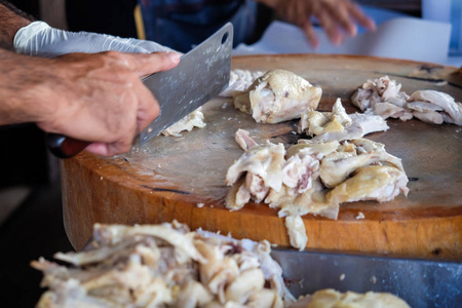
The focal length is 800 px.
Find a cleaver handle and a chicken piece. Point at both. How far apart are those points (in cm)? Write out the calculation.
Cleaver handle: pixel (65, 145), depth: about 99.1 cm
Chicken piece: pixel (339, 124), depth: about 117.6 cm
Gap across the image: about 36.4 cm
Depth gap = 117.6 - 99.1 = 18.5 cm
Straight-line distance = sqrt(gap across the image^2 + depth gap^2) = sqrt(36.4^2 + 18.5^2) = 40.8 cm
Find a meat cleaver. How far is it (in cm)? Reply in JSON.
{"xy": [176, 88], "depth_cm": 112.9}
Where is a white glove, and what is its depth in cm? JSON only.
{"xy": [75, 42], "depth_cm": 119.4}
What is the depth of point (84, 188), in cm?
111.3
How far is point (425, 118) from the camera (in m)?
1.257
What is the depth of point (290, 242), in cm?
98.7
